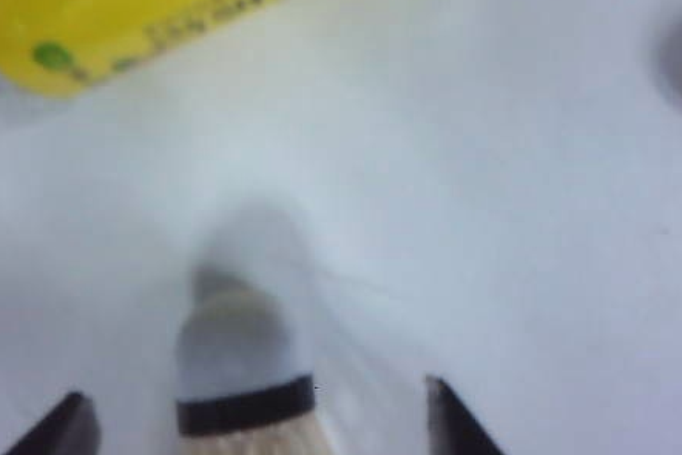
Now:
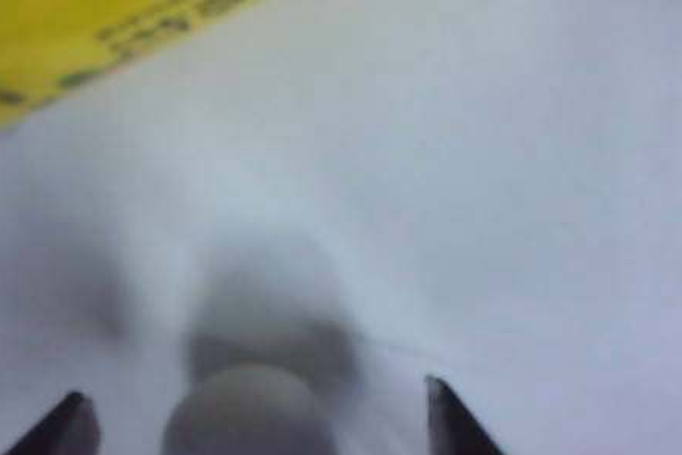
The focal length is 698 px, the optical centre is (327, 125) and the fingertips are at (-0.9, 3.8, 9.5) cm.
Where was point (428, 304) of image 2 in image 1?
[383, 251]
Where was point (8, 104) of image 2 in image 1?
[79, 79]
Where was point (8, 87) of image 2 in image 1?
[81, 66]
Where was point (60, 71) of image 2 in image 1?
[115, 57]
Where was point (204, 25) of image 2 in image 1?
[215, 28]
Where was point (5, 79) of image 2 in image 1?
[80, 60]
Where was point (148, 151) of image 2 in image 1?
[170, 125]
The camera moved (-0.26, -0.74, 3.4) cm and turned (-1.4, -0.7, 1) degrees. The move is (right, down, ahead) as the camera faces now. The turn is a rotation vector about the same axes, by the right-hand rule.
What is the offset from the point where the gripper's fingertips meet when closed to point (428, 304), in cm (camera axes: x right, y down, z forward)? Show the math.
In image 1: (383, 251)
Lens distortion: small
Without the rotation = (383, 251) rotated by (1.4, 0.7, -1) degrees = (393, 233)
Parallax in y = 233 - 304 = -71 px
Pixels from centre = 233 - 125 = 108 px
Depth = (focal length * move down - pixels from centre * move ahead) / parallax = (698 * (-0.74) - 108 * 3.4) / (-71) = (-516.52 - 367.2) / (-71) = -883.72 / (-71) = 12.4 cm
Right of the camera = (x - centre x) * depth / focal length = (428 - 327) * 12.4 / 698 = 1.8 cm
Down from the camera = (y - centre y) * depth / focal length = (304 - 125) * 12.4 / 698 = 3.2 cm
Offset = (right, down, depth) - fingertips = (1.8, 3.2, 12.4) - (-0.9, 3.8, 9.5) = (2.7, -0.6, 2.9) cm
If I closed now, would that point be between the fingertips? no
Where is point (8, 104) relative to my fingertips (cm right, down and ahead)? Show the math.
In image 1: (79, 79)
Lens distortion: small
Without the rotation = (79, 79) rotated by (1.4, 0.7, -1) degrees = (87, 66)
Parallax in x = 87 - 8 = 79 px
Pixels from centre = 87 - 327 = -240 px
Depth = (focal length * move right - pixels from centre * move ahead) / parallax = (698 * (-0.26) - (-240) * 3.4) / 79 = (-181.48 - (-816)) / 79 = 634.52 / 79 = 8.0 cm
Right of the camera = (x - centre x) * depth / focal length = (8 - 327) * 8.0 / 698 = -3.7 cm
Down from the camera = (y - centre y) * depth / focal length = (104 - 125) * 8.0 / 698 = -0.2 cm
Offset = (right, down, depth) - fingertips = (-3.7, -0.2, 8.0) - (-0.9, 3.8, 9.5) = (-2.8, -4.0, -1.5) cm
If I closed now, would that point be between the fingertips? no
